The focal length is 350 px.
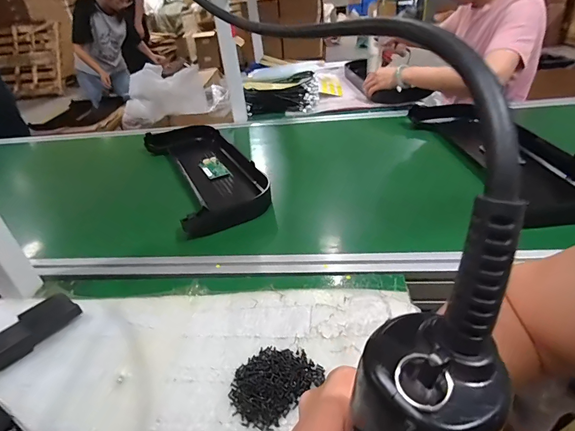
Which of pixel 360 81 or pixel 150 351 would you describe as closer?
pixel 150 351

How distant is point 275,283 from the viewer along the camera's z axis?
0.508 meters

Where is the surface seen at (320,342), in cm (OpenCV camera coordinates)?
(3.8, 14.8, 41.5)

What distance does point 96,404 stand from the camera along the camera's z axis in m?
0.374

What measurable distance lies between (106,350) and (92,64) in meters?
2.553

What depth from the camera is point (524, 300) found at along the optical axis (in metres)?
0.287

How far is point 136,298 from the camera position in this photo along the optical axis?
0.497 m

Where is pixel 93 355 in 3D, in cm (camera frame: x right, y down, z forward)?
(-23.7, 17.0, 42.6)

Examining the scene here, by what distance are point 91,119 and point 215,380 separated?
7.708ft

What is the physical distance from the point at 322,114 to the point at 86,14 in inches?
79.75

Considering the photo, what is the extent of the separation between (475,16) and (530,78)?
0.245 m

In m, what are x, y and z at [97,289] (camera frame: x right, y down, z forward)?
(-0.292, 0.113, 0.533)

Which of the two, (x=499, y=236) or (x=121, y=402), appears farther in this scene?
(x=121, y=402)

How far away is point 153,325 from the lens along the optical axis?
1.491 ft

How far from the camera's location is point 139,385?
38.9 cm

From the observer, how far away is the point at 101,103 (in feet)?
7.719

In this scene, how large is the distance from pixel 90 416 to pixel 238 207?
37.0cm

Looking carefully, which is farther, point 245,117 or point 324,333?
point 245,117

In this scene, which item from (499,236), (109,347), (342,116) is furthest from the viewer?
(342,116)

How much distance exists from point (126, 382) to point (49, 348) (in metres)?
0.129

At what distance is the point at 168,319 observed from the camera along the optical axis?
461mm

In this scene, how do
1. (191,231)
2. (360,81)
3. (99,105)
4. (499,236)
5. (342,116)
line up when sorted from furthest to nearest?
(99,105) > (360,81) > (342,116) > (191,231) > (499,236)

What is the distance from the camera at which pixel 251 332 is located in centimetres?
43.5
